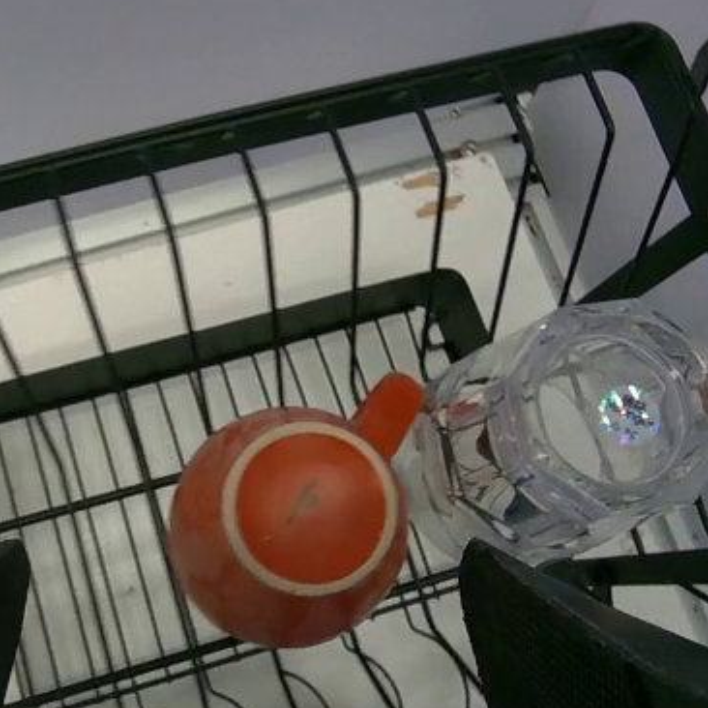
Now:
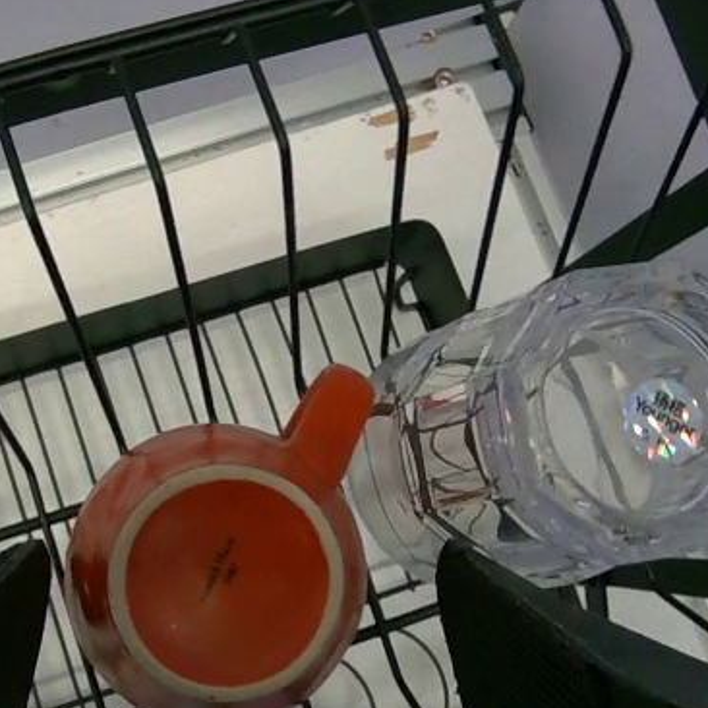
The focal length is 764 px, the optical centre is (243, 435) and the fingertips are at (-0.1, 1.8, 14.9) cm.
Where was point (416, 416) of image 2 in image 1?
[447, 421]
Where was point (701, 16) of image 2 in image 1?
[670, 105]
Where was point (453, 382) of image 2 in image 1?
[474, 391]
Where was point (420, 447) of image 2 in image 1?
[450, 446]
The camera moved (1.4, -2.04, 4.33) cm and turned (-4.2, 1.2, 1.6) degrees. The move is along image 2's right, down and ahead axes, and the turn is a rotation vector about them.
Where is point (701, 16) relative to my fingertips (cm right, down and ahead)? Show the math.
Match in image 1: (670, 105)
Lens distortion: small
With the camera's turn undone = (670, 105) rotated by (4.2, -1.2, -1.6) degrees = (654, 28)
Disparity in x = 654 − 701 = -47 px
Pixels from centre = 654 − 243 = 411 px
Depth = (focal length × move right − pixels from centre × move ahead) ÷ disparity = (764 × 1.4 − 411 × 4.33) ÷ (-47) = (1069.6 − 1779.63) ÷ (-47) = -710.03 ÷ (-47) = 15.1 cm
Right of the camera ≈ 9.2 cm
Down from the camera ≈ -8.4 cm
From the fingertips = (right, down, depth) − fingertips = (9.2, -8.4, 15.1) − (-0.1, 1.8, 14.9) = (9.3, -10.2, 0.2) cm
Is that point where the fingertips would close? no
